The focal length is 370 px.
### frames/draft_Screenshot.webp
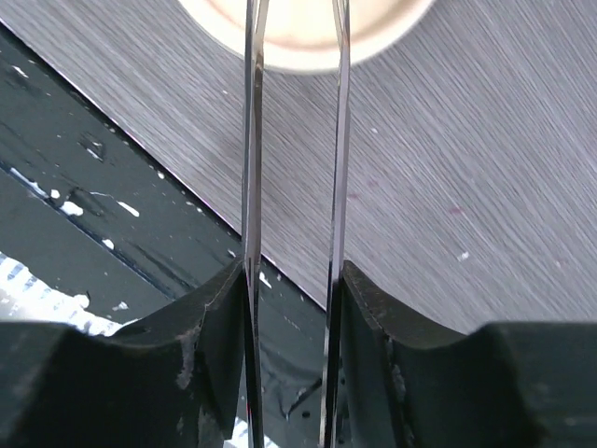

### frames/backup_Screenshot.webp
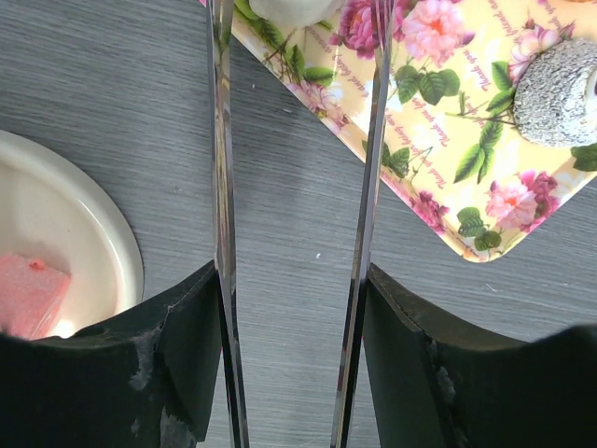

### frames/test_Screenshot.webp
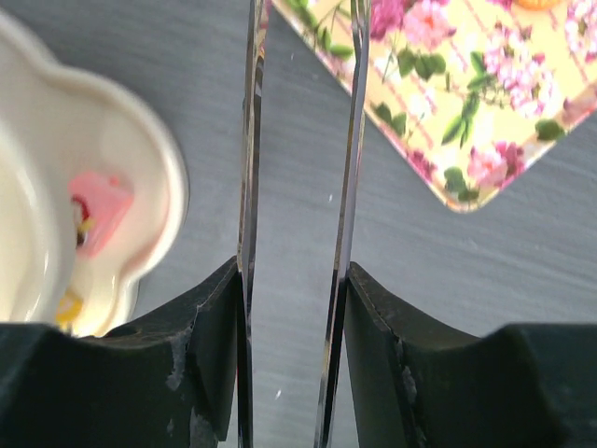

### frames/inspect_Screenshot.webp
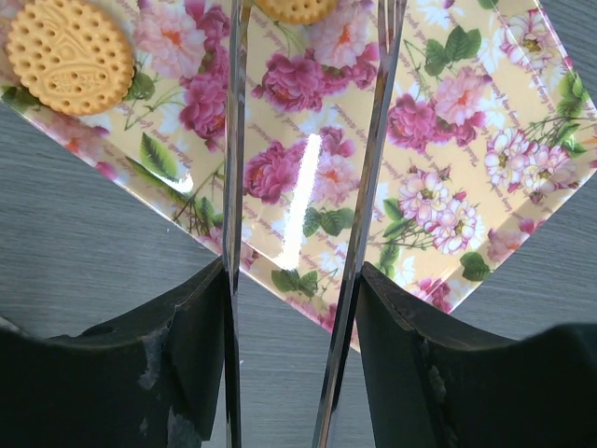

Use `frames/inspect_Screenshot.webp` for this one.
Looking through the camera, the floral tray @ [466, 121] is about 9 inches away.
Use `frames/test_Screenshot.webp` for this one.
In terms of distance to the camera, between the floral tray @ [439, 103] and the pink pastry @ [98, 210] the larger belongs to the floral tray.
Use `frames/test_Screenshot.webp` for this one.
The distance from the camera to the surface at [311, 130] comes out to 11 inches.
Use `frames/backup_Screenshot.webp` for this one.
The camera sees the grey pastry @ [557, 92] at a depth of 7 inches.
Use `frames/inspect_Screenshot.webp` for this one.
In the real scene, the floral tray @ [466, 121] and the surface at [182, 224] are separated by 7 inches, point to point.
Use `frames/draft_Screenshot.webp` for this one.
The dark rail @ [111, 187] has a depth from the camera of 9 inches.
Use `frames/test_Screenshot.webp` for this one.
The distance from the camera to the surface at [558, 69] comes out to 11 inches.
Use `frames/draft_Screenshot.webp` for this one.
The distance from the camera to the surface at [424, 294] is 10 inches.
